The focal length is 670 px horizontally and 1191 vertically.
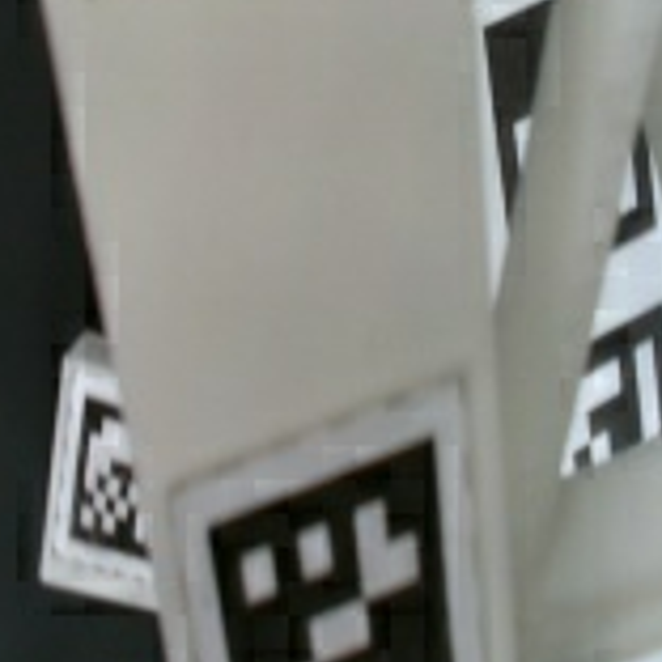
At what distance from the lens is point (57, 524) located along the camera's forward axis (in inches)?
6.26

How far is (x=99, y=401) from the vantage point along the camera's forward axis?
159 mm

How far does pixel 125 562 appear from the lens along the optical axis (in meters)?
0.162

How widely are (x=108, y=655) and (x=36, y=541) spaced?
0.027 metres

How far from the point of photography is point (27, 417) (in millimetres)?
184

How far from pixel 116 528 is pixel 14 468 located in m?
0.042

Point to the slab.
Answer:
(252, 286)

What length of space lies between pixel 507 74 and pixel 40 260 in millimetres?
136

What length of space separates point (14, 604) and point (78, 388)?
54 mm

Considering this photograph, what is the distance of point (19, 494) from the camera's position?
18.5 cm

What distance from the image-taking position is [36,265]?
0.182m

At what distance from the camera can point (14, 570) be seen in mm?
186

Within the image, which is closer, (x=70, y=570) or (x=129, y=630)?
(x=70, y=570)

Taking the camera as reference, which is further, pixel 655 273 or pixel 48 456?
pixel 655 273

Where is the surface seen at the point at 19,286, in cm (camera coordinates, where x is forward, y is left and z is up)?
(18.2, 8.4, 0.7)

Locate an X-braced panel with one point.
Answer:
[638,137]

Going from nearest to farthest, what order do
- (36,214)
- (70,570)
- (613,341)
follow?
1. (70,570)
2. (36,214)
3. (613,341)

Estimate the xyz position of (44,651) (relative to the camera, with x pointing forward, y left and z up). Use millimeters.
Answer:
(189, 81, -51)

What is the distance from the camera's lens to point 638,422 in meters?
0.219
